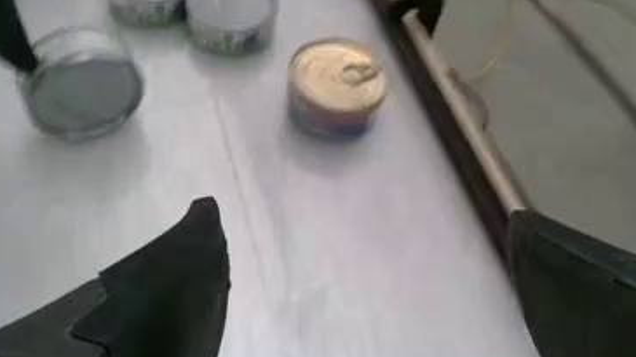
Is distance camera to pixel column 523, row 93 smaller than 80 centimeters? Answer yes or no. no
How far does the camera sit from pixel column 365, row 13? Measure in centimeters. It's roughly 57.9 centimeters from the lens.
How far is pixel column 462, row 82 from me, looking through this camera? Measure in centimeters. Depth: 179.1 centimeters.
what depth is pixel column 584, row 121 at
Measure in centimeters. Approximately 176.0 centimeters.
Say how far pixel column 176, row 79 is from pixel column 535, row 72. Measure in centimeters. Straight line: 165.7 centimeters.
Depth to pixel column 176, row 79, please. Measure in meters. Looks like 0.489 meters.
